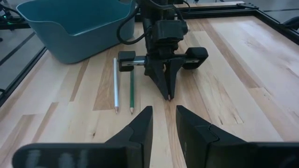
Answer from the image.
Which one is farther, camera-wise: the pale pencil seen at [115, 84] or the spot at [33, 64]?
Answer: The farther one is the spot at [33, 64].
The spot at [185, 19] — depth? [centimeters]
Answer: Its depth is about 58.5 cm.
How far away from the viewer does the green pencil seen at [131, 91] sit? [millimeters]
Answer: 313 mm, roughly.
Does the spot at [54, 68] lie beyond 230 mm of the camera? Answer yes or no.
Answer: Yes
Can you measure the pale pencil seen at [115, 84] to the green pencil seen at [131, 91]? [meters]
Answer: Somewhere around 0.043 m.
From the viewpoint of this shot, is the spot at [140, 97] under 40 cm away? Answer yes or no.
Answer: Yes
